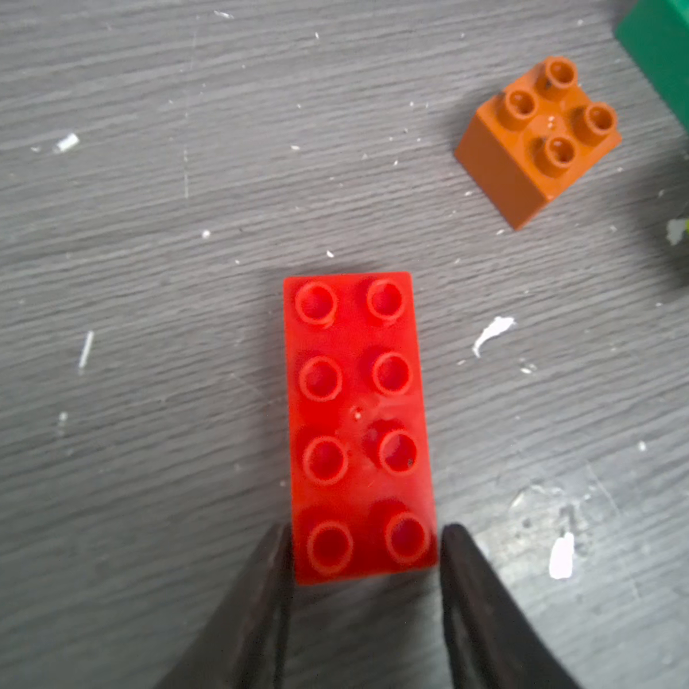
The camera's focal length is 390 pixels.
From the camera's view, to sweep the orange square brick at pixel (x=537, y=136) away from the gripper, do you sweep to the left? no
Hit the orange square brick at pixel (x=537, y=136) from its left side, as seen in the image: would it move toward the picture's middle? no
